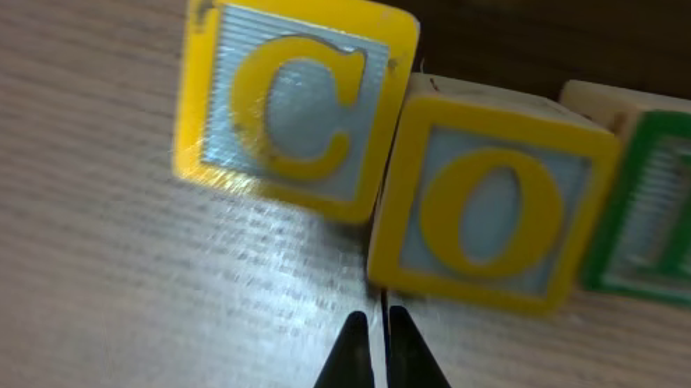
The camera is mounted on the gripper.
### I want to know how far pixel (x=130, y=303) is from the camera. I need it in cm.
The depth is 11.4 centimeters.

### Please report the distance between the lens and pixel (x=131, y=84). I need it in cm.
9.5 centimeters or so.

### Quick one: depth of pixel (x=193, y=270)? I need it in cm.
Pixel (x=193, y=270) sits about 10.8 centimeters away.

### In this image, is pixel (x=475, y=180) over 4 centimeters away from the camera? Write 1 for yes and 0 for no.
1

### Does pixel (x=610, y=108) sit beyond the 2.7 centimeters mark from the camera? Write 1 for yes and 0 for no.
1

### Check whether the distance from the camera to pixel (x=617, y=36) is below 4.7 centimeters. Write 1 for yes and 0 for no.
0

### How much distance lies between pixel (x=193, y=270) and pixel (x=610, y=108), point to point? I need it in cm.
I get 9.2 centimeters.

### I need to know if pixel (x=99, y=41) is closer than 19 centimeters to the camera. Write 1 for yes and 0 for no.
1

